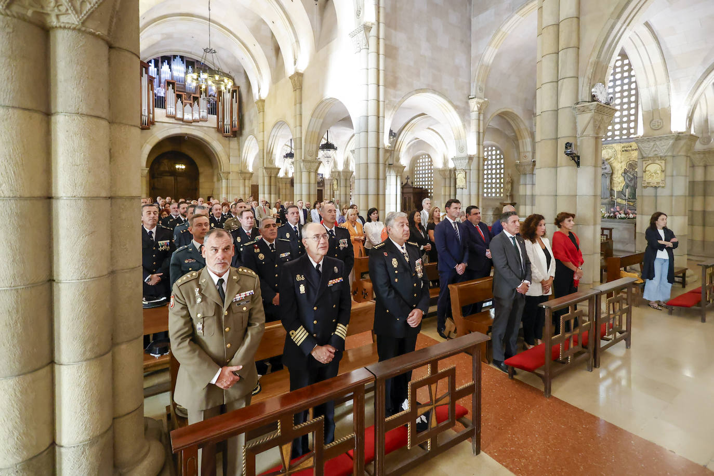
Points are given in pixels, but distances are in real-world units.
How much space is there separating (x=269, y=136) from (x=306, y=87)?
361cm

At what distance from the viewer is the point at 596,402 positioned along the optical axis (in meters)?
3.12

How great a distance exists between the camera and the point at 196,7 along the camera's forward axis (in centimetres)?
1420

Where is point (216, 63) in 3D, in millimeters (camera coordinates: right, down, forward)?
(-7288, -9066, 19375)

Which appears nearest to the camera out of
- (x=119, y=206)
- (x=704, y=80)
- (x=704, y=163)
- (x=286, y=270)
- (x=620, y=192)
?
(x=119, y=206)

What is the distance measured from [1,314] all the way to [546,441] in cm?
322

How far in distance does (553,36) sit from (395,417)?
6384 mm

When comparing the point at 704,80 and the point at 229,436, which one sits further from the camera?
the point at 704,80

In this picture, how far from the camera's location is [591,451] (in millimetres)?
2494

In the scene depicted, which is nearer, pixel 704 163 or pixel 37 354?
pixel 37 354

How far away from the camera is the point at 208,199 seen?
22.1 m

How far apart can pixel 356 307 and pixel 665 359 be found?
11.1 ft

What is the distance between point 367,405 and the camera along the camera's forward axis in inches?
124

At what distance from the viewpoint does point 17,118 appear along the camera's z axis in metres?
1.64

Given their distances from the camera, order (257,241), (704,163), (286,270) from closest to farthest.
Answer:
(286,270), (257,241), (704,163)

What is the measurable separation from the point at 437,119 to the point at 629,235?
734 centimetres

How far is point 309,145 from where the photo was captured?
13.1 m

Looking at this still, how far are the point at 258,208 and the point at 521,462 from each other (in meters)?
10.4

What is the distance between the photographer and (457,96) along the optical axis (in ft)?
39.0

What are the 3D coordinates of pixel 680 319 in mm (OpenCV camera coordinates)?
(4565, 1148, 5273)

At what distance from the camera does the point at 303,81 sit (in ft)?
43.2

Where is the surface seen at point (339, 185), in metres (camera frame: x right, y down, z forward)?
(-1.03, -3.01, 21.55)

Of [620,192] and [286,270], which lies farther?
[620,192]
